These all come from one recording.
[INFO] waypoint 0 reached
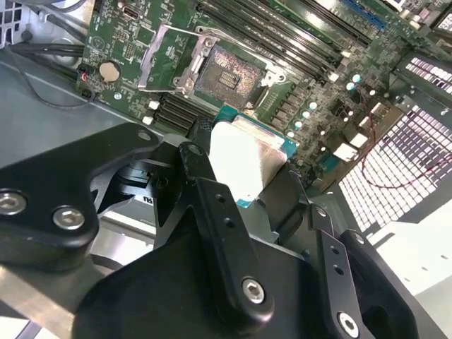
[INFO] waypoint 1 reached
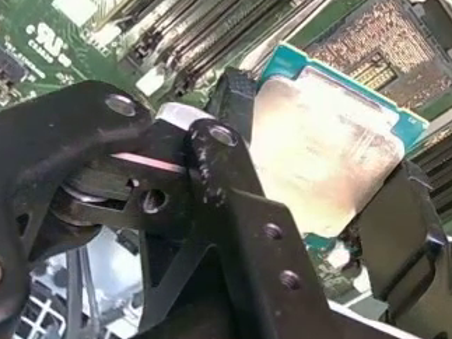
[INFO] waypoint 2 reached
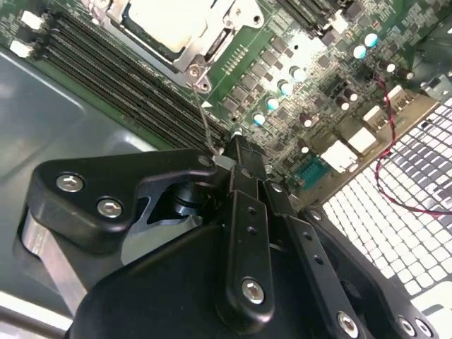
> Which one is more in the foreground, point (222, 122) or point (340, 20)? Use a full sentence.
Out of point (222, 122) and point (340, 20), closest to the camera is point (340, 20).
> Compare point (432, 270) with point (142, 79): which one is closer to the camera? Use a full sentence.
Looking at point (432, 270) and point (142, 79), the camera sits closer to point (432, 270).
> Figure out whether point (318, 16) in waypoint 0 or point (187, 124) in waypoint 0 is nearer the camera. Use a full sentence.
Between point (187, 124) in waypoint 0 and point (318, 16) in waypoint 0, the one that comes first in depth is point (318, 16) in waypoint 0.
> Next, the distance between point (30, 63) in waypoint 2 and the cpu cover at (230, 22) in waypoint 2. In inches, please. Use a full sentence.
The direct distance between point (30, 63) in waypoint 2 and the cpu cover at (230, 22) in waypoint 2 works out to 5.6 in.
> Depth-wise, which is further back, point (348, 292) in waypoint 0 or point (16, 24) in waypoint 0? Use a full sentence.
Given point (348, 292) in waypoint 0 and point (16, 24) in waypoint 0, the farther one from the lens is point (16, 24) in waypoint 0.
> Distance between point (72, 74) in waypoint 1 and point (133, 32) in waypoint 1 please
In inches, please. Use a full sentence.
The estimated distance from point (133, 32) in waypoint 1 to point (72, 74) in waypoint 1 is 1.4 in.
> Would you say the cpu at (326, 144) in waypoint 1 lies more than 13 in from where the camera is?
No
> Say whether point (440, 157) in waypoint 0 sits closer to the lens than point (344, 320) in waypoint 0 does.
No
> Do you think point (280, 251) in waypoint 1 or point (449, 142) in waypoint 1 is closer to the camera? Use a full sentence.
Of point (280, 251) in waypoint 1 and point (449, 142) in waypoint 1, the shallower in depth is point (280, 251) in waypoint 1.
